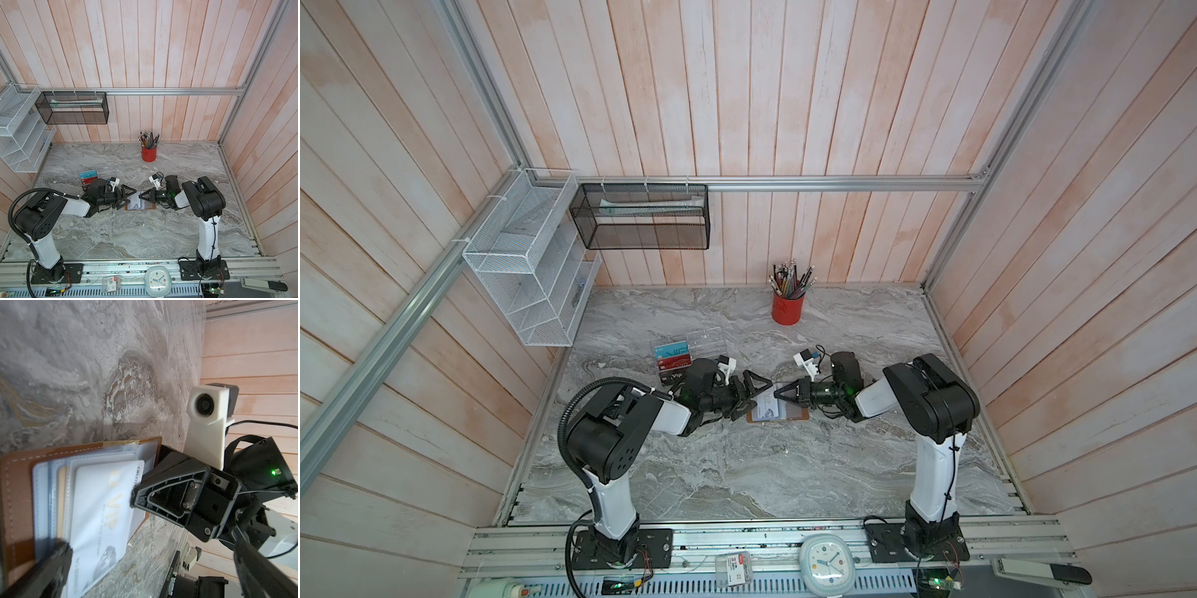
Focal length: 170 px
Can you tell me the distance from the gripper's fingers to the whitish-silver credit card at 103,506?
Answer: 43 mm.
